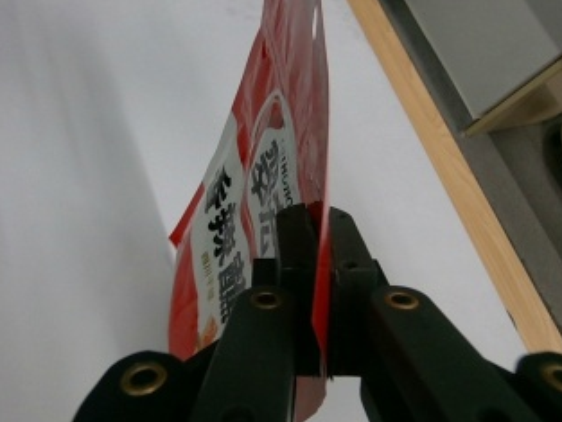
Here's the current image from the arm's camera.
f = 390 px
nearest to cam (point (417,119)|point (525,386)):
Point (525,386)
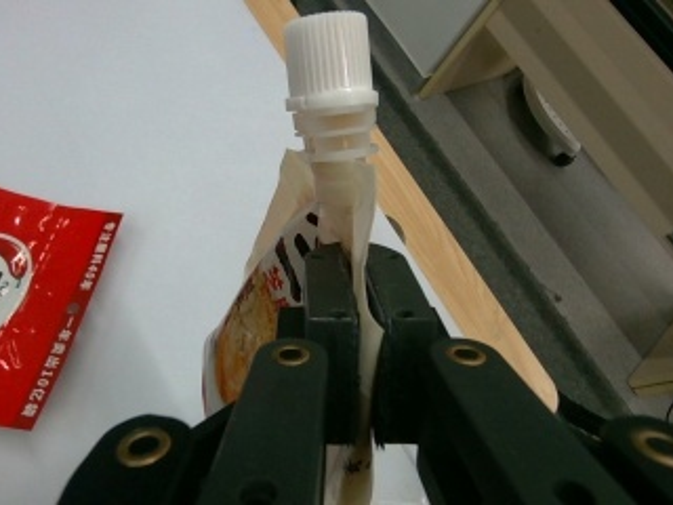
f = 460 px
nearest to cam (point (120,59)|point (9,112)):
Point (9,112)
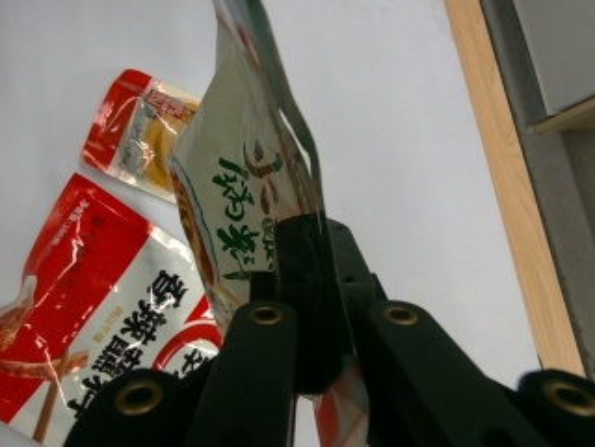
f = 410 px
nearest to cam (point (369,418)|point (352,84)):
Point (369,418)
